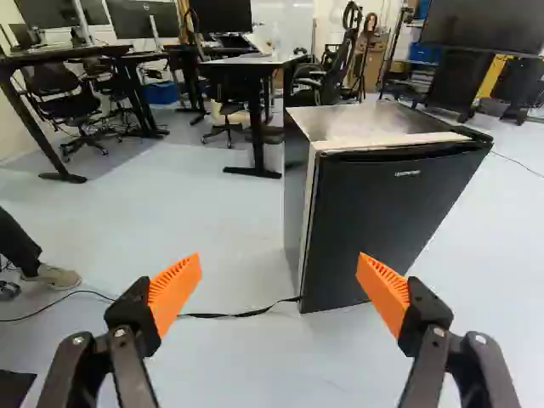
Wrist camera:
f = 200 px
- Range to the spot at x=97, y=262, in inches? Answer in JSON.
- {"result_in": 47.1}
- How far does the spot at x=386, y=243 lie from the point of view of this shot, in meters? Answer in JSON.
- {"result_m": 0.694}
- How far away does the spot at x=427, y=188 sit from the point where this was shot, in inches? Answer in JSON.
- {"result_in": 22.1}
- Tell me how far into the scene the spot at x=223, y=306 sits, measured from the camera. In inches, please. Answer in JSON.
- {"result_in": 38.8}
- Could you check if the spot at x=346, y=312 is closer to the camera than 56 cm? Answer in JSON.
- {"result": false}
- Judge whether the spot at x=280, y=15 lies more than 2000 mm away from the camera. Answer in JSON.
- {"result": true}
